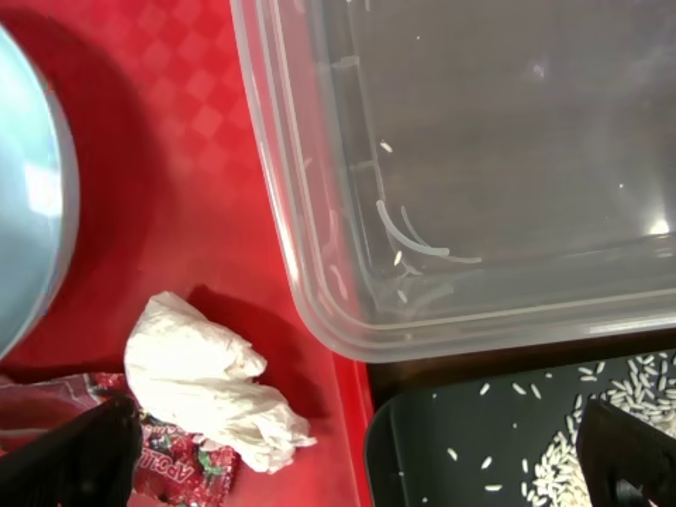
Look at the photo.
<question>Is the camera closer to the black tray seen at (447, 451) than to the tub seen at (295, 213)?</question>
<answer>no</answer>
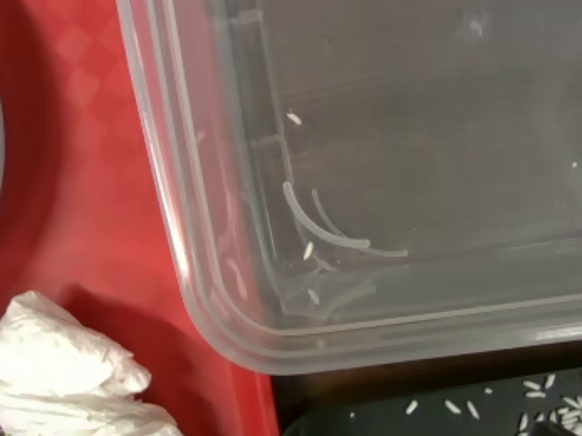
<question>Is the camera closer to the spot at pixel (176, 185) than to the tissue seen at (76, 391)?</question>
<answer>yes</answer>
